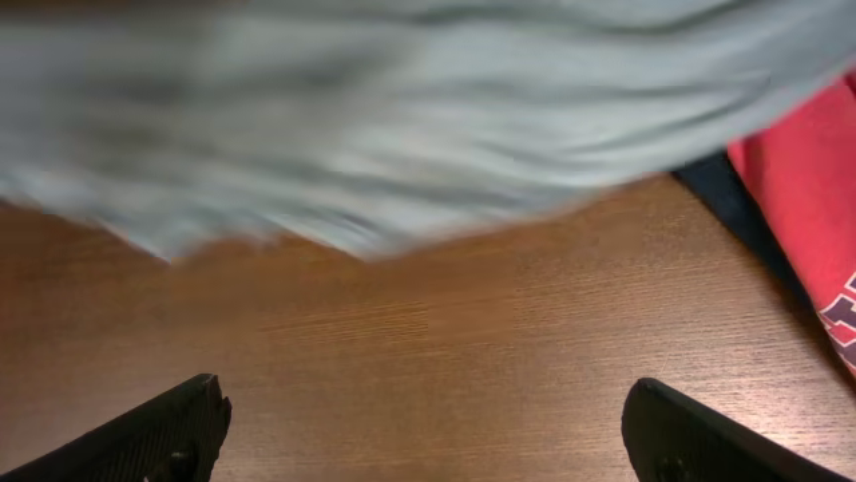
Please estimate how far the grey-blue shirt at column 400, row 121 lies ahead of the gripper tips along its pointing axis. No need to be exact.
That'd be 24cm.

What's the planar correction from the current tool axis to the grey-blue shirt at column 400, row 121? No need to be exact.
You'd move 2cm left and 2cm up.

